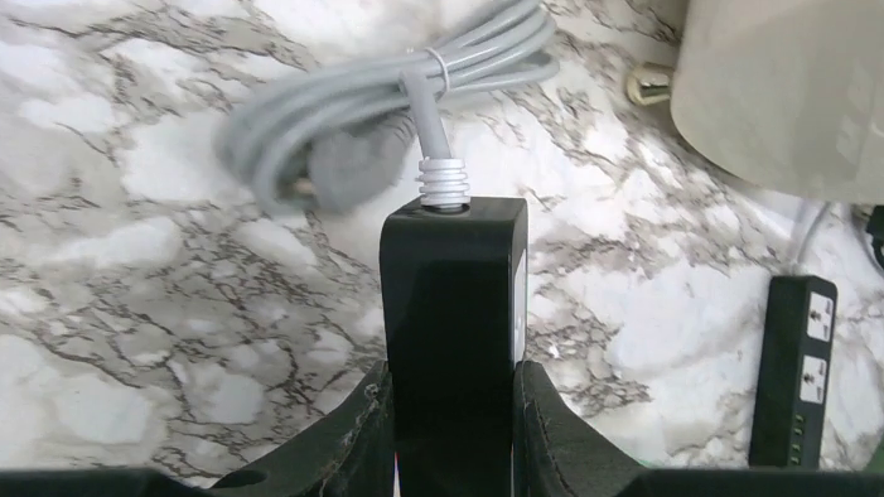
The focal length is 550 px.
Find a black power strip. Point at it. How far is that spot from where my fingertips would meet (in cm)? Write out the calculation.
Where the fingertips would meet: pixel (461, 374), depth ≈ 14.9 cm
Black power strip: pixel (800, 312), depth ≈ 41.8 cm
Forward = object depth − fingertip depth = 41.8 − 14.9 = 26.9 cm
Right of the fingertips ≈ 24.8 cm
Down from the fingertips ≈ -1.4 cm
Distance = √(forward² + right² + down²) = √(26.9² + 24.8² + (-1.4)²) = 36.6 cm
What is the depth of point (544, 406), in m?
0.107
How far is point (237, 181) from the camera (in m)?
0.227
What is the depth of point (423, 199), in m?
0.138
